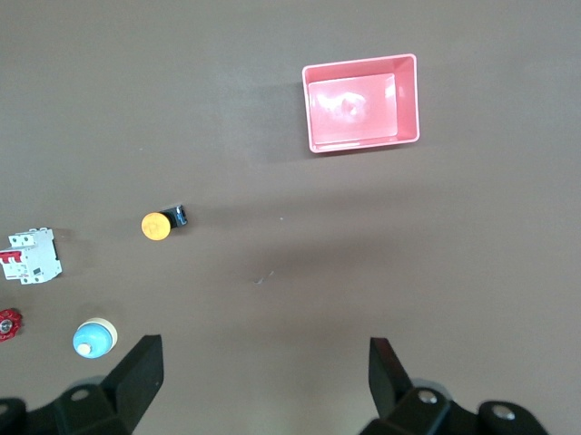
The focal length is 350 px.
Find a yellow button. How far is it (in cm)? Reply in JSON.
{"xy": [156, 227], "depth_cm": 47.7}
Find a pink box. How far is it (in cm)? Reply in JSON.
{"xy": [361, 101], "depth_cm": 51.4}
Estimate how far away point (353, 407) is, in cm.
62.7
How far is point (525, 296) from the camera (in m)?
0.58
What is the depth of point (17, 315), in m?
0.58
